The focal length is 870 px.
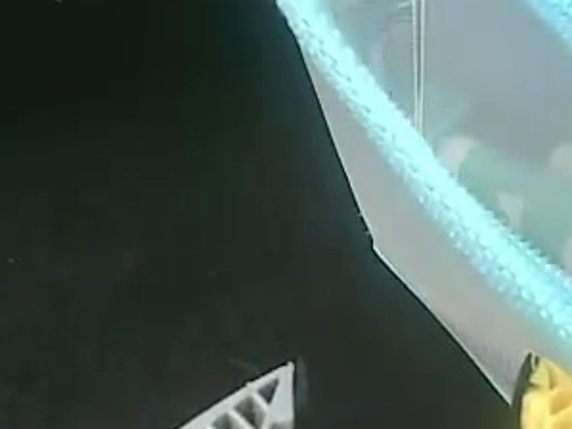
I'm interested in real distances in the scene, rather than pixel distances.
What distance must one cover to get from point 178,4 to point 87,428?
0.174 meters

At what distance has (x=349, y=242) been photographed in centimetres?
32.7

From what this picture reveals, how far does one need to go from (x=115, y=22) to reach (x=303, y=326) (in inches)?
5.89

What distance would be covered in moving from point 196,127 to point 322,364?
10.7 cm

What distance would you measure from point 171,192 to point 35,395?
0.286 ft

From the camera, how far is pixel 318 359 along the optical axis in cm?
30.9

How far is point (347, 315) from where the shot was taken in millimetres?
315

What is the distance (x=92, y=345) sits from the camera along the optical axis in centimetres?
31.7

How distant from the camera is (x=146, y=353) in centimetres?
31.4

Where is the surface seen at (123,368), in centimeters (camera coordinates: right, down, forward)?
(-5.7, 5.4, 31.3)

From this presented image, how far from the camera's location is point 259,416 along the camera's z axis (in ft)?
0.394

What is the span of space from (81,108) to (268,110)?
72 millimetres

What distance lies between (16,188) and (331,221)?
4.66 inches

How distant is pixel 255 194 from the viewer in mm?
336

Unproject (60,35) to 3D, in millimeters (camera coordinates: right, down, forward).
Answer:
(-89, -71, 369)

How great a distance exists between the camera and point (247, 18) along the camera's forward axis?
1.208ft

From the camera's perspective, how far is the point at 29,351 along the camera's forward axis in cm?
31.8

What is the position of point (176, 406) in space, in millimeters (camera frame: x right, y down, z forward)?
(-38, 67, 306)
